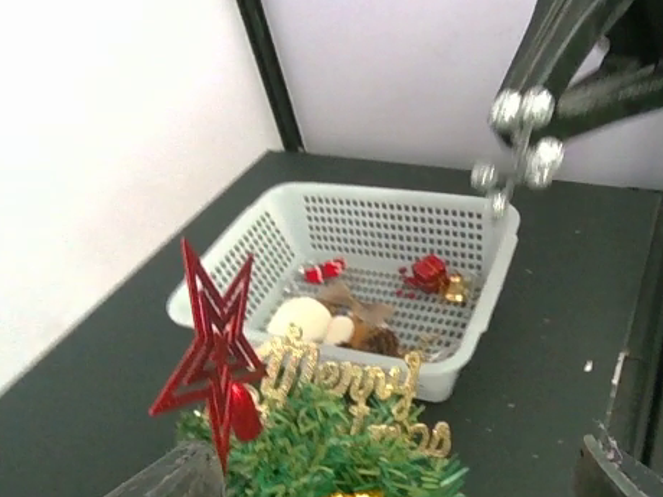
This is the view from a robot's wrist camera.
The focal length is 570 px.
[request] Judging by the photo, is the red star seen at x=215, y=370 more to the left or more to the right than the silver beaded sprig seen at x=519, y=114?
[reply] Left.
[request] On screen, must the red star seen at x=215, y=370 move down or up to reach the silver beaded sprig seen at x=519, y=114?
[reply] Up.
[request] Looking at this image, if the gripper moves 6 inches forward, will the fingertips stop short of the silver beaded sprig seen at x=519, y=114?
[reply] No.
